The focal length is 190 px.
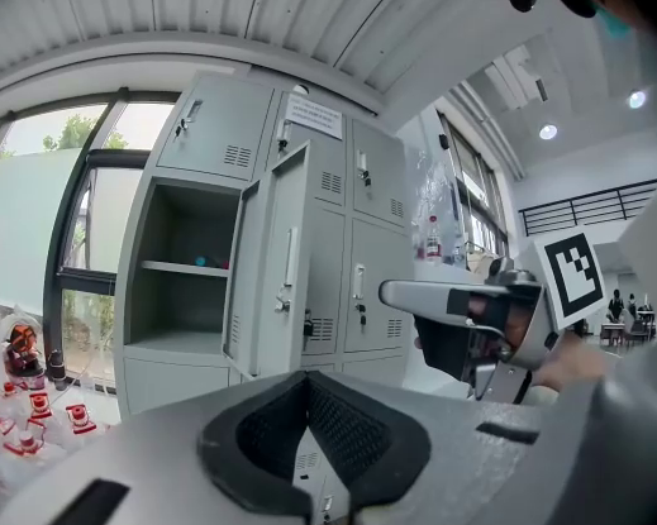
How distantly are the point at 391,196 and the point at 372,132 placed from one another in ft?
1.006

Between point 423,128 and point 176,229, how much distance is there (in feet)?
8.638

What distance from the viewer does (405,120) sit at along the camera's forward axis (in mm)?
1491

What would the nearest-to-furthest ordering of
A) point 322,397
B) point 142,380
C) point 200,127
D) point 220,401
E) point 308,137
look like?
point 220,401 < point 322,397 < point 142,380 < point 200,127 < point 308,137

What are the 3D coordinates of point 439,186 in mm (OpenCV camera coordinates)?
(639, -437, 1011)

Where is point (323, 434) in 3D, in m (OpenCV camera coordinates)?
(0.000, 0.089, 0.077)

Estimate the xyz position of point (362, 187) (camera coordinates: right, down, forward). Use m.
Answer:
(0.122, -0.262, 0.657)

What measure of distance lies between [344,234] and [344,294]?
0.181m

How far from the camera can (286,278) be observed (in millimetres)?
267

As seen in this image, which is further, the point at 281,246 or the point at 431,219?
the point at 431,219

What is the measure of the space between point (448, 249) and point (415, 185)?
0.350 metres

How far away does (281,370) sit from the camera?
24.0cm

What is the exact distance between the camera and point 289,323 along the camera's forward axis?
9.52 inches

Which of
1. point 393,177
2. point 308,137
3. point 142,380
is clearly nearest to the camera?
point 142,380

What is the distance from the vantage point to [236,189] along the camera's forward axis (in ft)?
1.477

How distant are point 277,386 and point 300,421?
0.099 ft

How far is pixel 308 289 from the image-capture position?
0.503 m

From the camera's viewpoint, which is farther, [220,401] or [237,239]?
[237,239]

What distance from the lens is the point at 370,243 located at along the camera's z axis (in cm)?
63.4

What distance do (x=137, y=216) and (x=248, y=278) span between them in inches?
12.85

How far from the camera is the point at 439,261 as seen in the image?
2.596 ft

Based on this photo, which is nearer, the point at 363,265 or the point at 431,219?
the point at 363,265

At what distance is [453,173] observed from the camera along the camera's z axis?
2.116 metres
